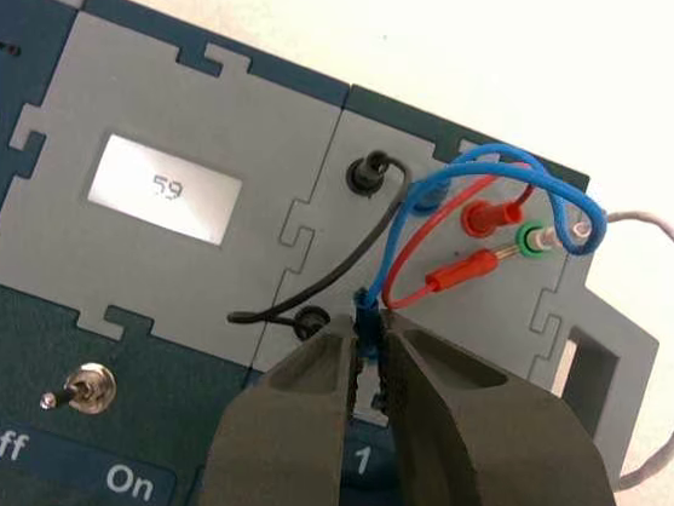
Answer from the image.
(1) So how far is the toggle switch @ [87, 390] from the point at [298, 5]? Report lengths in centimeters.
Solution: 21.7cm.
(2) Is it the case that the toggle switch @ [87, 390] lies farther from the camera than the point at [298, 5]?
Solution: Nope.
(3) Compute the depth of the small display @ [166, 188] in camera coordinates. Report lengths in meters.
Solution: 0.185m.
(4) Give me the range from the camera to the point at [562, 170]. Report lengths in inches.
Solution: 7.9in.
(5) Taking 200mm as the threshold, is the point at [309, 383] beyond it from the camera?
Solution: Nope.
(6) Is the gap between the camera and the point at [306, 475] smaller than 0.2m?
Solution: Yep.
